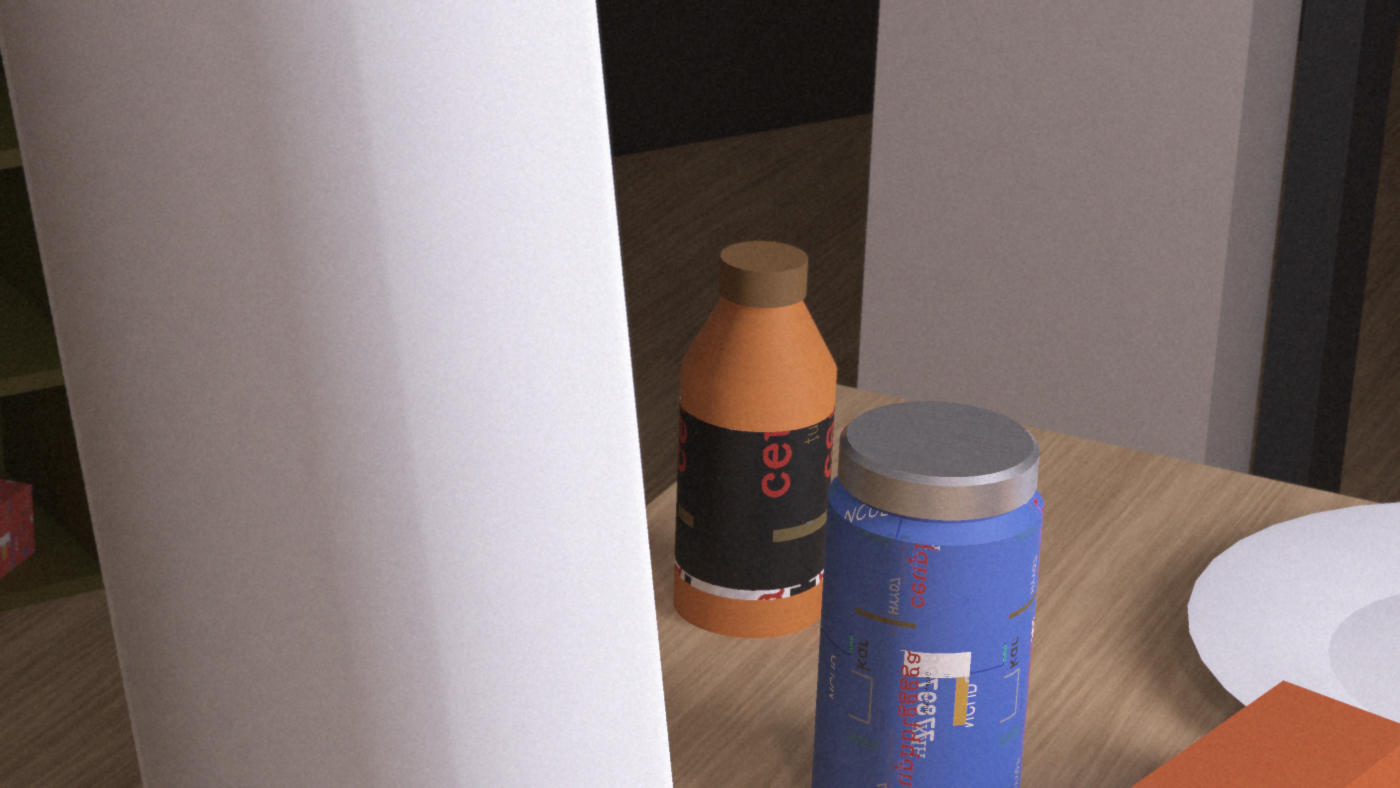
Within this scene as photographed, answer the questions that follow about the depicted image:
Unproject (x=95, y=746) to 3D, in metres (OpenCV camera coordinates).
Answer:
(-0.527, 0.307, 2.764)

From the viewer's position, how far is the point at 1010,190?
274.2cm

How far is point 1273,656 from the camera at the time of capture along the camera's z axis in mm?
1089

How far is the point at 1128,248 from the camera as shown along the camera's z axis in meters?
2.712

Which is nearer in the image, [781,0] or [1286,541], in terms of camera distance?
[1286,541]

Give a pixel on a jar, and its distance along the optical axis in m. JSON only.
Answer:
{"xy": [928, 600], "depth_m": 0.939}

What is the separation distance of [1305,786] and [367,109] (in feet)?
2.039

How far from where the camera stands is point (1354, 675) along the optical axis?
1.093 meters

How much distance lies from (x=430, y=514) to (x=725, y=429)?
66.9cm

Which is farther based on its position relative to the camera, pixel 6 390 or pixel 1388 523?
pixel 6 390

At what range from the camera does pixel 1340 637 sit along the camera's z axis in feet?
3.672

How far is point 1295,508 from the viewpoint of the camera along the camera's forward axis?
4.025 ft

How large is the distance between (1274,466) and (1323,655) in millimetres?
1804

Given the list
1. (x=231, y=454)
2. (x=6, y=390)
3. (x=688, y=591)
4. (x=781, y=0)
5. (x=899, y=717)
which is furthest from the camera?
(x=781, y=0)

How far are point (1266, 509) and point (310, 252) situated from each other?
2.867ft

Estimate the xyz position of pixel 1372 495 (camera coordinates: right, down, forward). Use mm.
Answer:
(709, 107, 3341)

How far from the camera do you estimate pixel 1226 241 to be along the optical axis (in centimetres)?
267.0

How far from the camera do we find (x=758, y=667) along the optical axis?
3.582 ft
